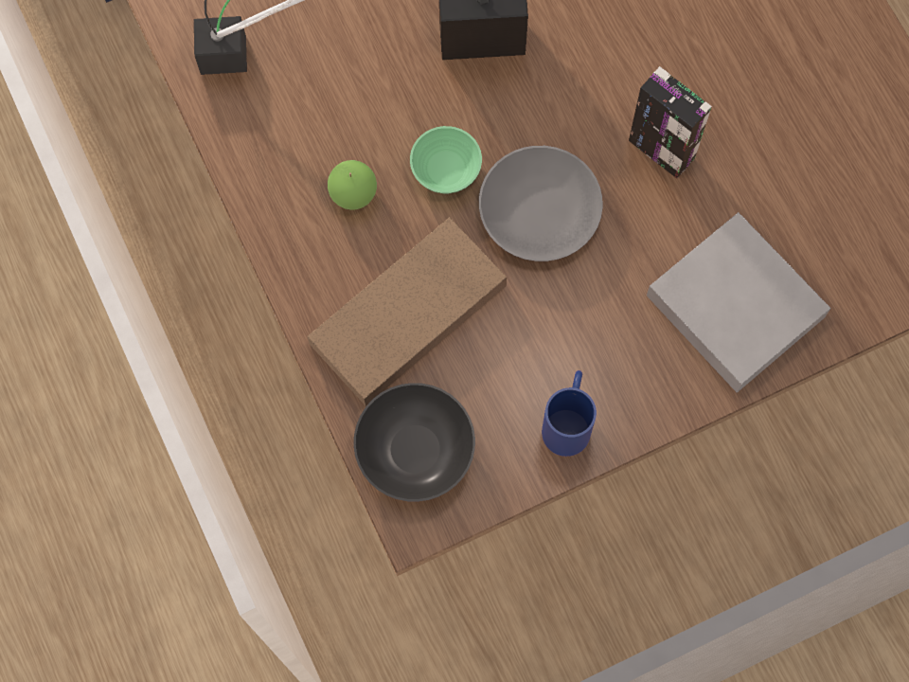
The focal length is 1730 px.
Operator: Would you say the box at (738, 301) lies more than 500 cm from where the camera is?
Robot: Nope.
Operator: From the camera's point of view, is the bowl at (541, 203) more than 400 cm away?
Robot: Nope.
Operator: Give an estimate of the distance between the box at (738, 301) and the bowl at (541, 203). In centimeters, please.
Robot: 31
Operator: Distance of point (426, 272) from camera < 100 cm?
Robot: Nope.
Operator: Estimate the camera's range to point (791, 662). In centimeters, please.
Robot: 305
